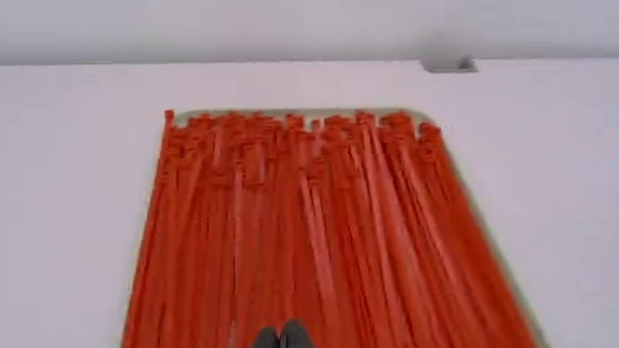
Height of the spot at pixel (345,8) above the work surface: 2 inches
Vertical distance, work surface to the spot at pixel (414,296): 0 inches
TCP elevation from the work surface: 6 inches
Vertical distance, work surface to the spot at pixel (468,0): 2 inches
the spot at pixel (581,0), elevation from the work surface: 2 inches
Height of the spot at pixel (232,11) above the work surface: 2 inches
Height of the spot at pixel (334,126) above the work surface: 0 inches
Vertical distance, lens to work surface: 10 inches
